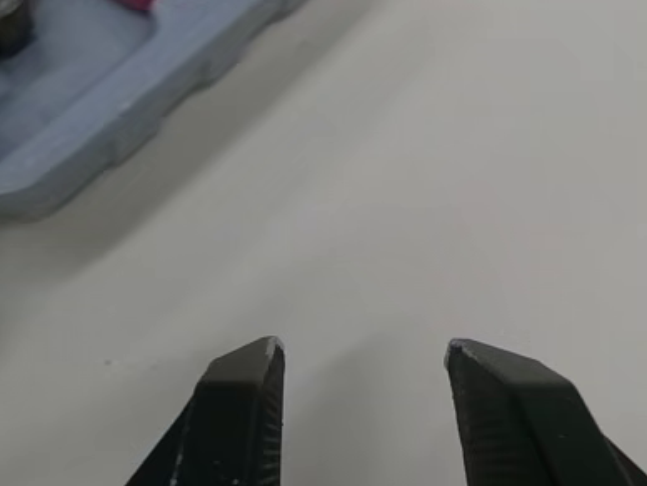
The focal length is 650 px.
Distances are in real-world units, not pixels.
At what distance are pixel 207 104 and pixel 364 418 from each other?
2.95 inches

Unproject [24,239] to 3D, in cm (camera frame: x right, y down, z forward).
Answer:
(-5.9, 0.0, 12.7)

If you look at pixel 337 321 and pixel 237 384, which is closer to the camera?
pixel 237 384

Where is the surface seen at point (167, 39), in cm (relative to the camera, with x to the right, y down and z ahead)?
(-2.9, -3.8, 12.5)

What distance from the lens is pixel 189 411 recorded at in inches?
2.75

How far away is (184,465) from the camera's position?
0.205 feet

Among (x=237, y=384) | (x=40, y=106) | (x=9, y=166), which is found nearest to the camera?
(x=237, y=384)

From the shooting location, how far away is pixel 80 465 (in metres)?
0.115

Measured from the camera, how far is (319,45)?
0.154 m

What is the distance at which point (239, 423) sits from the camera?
2.66 inches

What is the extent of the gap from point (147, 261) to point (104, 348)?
19 mm

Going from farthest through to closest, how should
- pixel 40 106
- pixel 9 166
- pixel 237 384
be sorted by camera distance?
pixel 40 106, pixel 9 166, pixel 237 384

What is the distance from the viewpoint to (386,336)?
5.10 inches

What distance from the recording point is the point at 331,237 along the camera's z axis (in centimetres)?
13.8

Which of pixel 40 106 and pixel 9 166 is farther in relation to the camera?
pixel 40 106

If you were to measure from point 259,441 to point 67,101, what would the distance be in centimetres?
9.5

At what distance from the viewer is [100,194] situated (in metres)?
0.133

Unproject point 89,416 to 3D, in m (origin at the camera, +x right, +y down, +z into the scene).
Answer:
(-0.044, 0.032, 0.118)

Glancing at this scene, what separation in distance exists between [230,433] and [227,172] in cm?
8.2

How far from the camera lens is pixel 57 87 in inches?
5.32

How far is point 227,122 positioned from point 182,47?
0.023 meters

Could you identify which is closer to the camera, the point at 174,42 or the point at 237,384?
the point at 237,384

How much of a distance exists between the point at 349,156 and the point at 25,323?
0.075 metres
